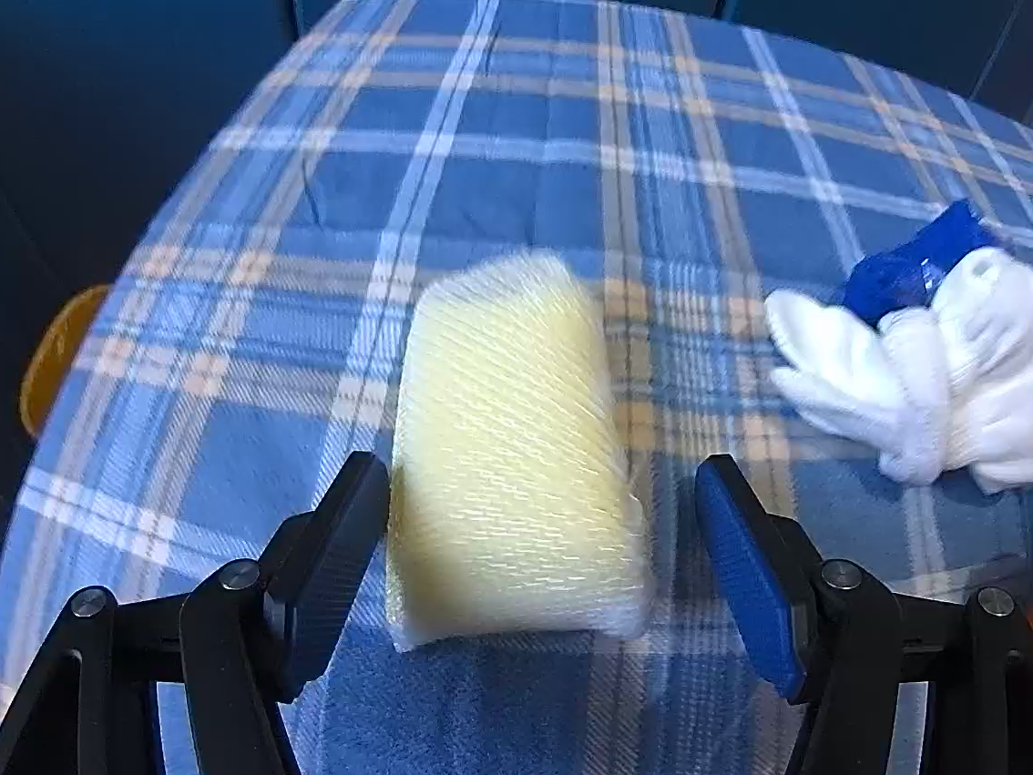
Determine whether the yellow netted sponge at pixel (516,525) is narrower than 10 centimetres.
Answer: Yes.
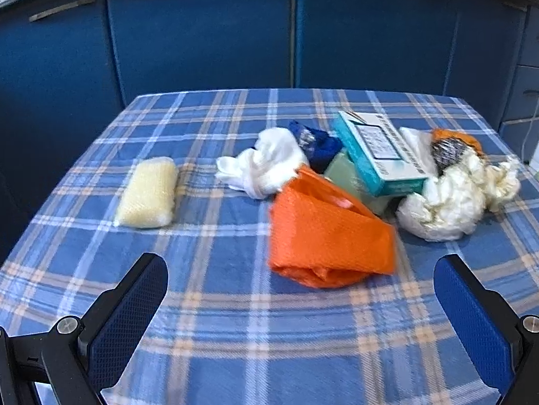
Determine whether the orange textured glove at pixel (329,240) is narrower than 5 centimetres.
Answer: No.
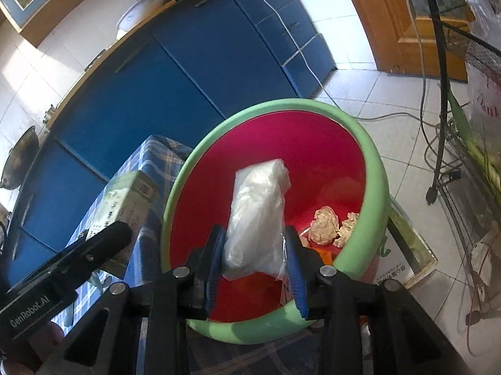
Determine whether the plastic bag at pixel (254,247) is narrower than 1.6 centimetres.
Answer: No.
